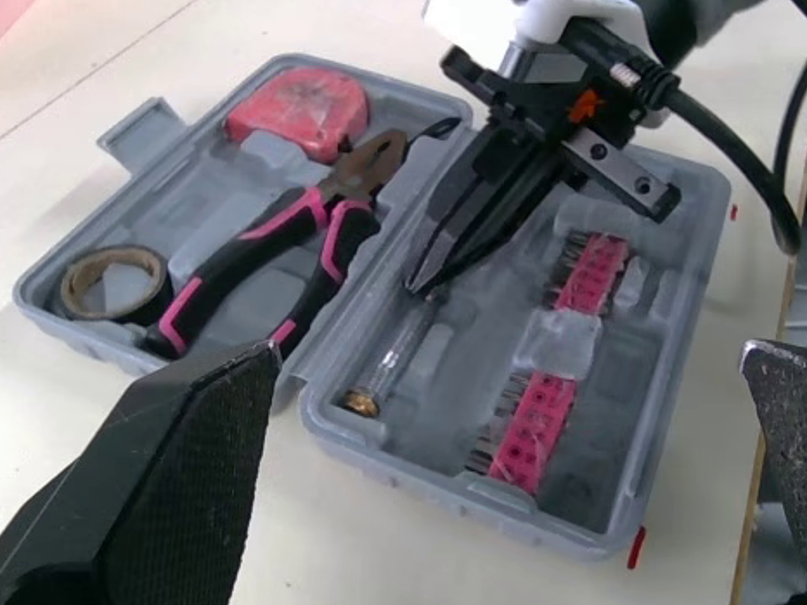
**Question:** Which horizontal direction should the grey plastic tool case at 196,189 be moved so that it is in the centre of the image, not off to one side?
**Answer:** Right

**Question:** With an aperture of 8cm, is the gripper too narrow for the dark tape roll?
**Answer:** No

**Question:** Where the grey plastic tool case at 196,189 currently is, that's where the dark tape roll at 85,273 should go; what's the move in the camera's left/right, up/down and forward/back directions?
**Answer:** Right 3.3cm, then up 4.0cm, then forward 3.5cm

